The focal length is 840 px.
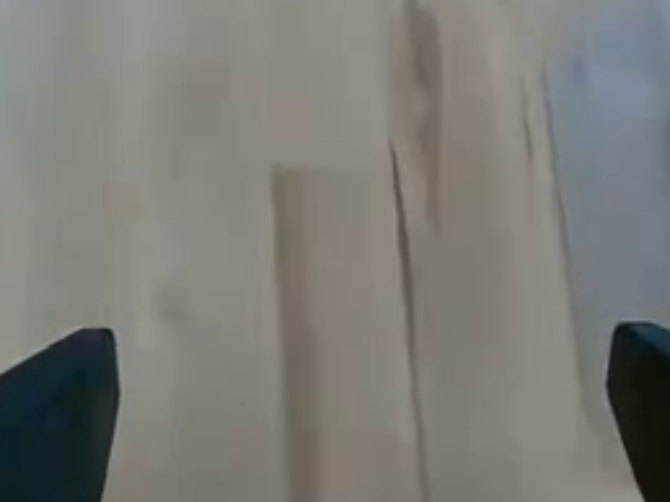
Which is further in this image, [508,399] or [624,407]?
[508,399]

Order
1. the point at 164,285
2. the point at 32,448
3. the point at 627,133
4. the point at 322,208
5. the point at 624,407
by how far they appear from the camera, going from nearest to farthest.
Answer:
the point at 32,448, the point at 624,407, the point at 164,285, the point at 322,208, the point at 627,133

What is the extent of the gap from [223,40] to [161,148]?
4.6 cm

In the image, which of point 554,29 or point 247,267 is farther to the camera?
point 554,29

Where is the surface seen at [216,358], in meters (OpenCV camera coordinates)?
(-0.037, 0.033, 0.261)

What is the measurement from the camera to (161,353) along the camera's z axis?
0.255m

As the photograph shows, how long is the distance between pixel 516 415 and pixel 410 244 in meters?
0.068

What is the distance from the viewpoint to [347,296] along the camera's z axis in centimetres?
28.0

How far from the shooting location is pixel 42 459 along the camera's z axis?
0.081 m

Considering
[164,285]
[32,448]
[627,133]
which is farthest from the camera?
[627,133]

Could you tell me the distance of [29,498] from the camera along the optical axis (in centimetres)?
7.9

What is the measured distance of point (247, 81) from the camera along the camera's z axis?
0.940 ft

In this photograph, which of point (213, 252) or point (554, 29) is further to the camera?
point (554, 29)

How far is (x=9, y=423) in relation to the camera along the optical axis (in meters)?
0.077

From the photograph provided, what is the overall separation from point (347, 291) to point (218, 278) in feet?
0.143

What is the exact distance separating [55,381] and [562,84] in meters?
0.282

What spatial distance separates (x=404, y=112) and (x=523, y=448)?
12.3cm

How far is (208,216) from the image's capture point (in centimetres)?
27.1

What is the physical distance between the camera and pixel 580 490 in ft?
0.955

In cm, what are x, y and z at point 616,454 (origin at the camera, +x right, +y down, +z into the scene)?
(9.8, 7.0, 29.9)

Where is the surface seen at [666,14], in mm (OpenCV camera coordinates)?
(139, -100, 358)

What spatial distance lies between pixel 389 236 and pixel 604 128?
0.105 meters

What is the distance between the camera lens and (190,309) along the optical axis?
0.858 ft
